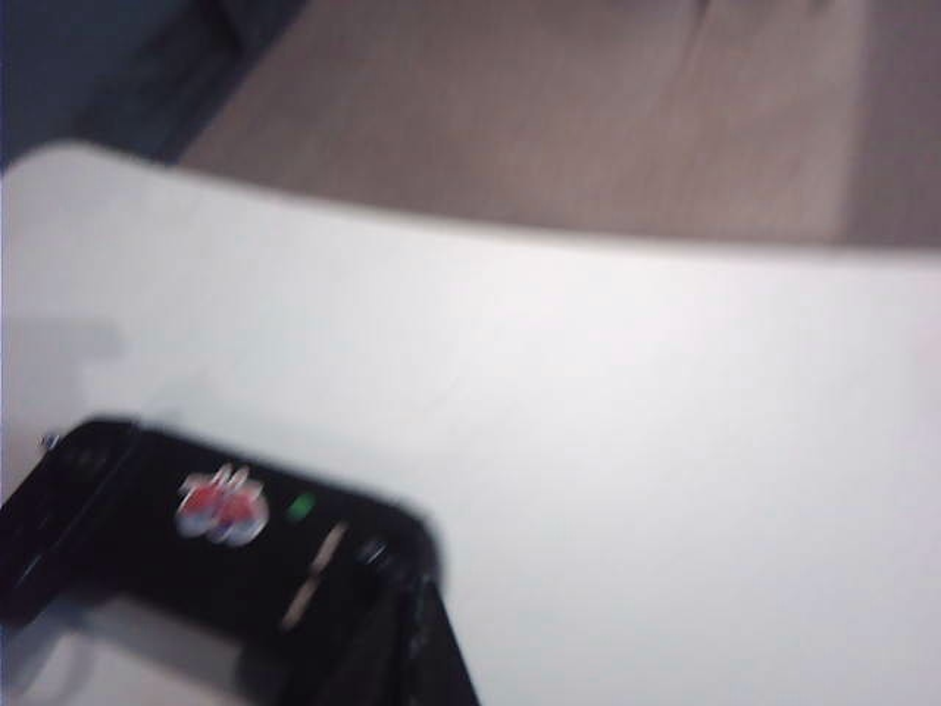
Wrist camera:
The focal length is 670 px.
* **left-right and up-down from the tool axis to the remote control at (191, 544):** 126 mm left; 156 mm down.
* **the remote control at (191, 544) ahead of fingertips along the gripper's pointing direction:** 152 mm.
